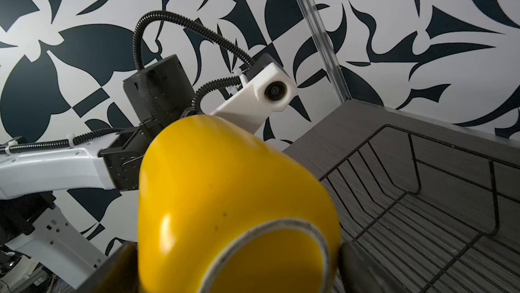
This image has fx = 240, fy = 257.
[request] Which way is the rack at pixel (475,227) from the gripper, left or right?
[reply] Right
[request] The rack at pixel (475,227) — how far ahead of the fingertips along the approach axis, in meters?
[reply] 0.178 meters
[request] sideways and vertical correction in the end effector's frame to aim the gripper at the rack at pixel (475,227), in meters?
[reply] 0.355 meters right and 0.206 meters down
